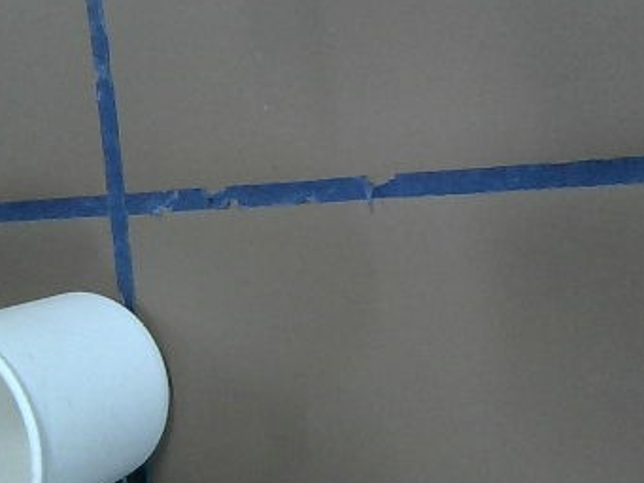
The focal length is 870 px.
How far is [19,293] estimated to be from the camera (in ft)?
1.444

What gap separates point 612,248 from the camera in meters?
0.313

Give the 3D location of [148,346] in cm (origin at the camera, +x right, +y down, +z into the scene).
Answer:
(-7.6, 4.6, 39.8)

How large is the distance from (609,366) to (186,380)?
0.187 metres

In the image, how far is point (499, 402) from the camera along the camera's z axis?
0.341 metres

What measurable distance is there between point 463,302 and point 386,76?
0.311 feet

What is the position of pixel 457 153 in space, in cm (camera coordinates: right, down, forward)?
(5.3, -3.4, 33.4)

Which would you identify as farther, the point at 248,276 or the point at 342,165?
the point at 248,276

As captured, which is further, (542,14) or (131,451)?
(131,451)

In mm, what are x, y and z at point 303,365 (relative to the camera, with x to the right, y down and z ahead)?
(-8, 52, 377)

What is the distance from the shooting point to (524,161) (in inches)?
12.72

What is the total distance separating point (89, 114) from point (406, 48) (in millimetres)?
157

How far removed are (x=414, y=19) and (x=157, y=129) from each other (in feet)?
0.423

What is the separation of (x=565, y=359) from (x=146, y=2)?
23.4 centimetres

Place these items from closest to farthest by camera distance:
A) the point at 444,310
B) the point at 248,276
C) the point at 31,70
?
the point at 444,310, the point at 248,276, the point at 31,70

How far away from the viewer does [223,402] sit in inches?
15.61

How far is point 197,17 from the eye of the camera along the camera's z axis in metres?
0.376

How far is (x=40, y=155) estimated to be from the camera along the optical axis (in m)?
0.424

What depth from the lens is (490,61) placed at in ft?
1.061

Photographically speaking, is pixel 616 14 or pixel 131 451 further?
pixel 131 451

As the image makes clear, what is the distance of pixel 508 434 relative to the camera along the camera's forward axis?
0.341 m

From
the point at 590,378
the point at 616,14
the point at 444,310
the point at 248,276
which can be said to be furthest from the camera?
the point at 248,276

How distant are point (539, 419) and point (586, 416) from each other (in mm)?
18
